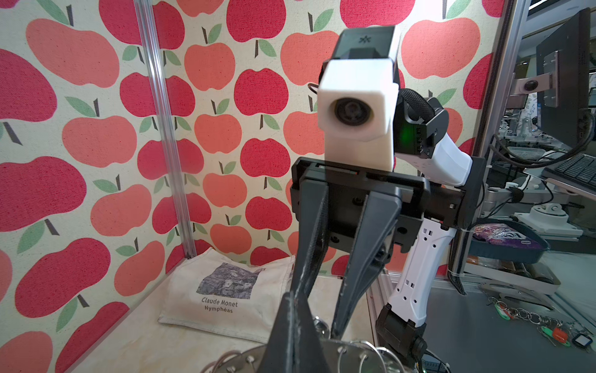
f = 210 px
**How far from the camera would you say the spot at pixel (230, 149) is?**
It's 30.0 in away.

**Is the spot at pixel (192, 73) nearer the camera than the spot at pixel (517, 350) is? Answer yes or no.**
no

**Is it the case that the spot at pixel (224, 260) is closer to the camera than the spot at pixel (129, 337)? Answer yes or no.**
no

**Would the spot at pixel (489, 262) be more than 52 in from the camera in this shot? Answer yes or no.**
no

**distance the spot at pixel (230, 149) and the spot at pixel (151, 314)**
I get 21.1 in.

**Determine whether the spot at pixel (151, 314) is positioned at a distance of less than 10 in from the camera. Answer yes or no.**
no

